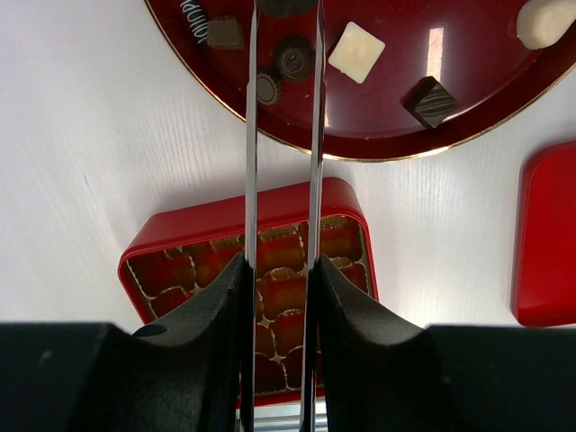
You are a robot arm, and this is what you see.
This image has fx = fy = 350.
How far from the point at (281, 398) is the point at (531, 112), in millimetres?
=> I'd say 312 mm.
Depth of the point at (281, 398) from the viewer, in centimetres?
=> About 32.2 cm.
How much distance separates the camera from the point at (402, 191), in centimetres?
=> Looks like 28.6 cm.
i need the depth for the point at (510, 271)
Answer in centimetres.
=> Looks like 32.2 cm.
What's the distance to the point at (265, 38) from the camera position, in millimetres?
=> Roughly 232 mm.
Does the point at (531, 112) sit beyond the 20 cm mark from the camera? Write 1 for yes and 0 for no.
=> 1
